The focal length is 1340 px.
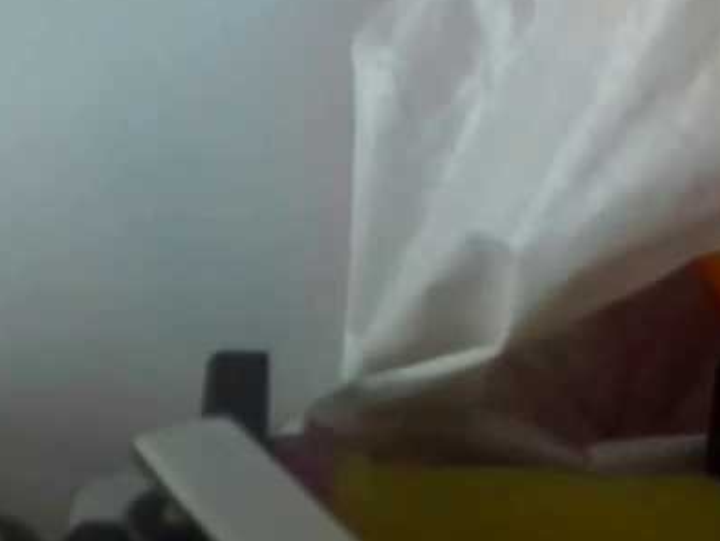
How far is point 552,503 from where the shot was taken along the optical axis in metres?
0.148

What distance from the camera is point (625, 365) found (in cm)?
18.1

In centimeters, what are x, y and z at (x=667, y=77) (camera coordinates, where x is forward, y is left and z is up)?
(12.5, -2.8, 1.8)

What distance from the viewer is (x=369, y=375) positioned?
163 mm

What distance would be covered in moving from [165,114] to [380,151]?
3.3 cm

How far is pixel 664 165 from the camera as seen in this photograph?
12.7 centimetres

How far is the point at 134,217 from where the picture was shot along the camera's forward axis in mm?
180

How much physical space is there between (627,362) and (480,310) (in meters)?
0.040

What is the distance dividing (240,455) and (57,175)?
63 millimetres

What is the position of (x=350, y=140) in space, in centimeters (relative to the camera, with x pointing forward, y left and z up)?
(17.9, 0.1, 1.7)

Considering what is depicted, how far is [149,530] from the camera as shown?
0.399 ft

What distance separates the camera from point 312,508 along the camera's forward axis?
11.7 centimetres

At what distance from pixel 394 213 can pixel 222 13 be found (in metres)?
0.039

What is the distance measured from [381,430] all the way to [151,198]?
0.045 meters

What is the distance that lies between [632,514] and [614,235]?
0.033m

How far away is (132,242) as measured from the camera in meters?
0.181

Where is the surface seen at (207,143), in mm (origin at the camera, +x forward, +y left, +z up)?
(179, 21, 17)

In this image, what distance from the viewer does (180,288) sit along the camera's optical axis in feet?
0.597
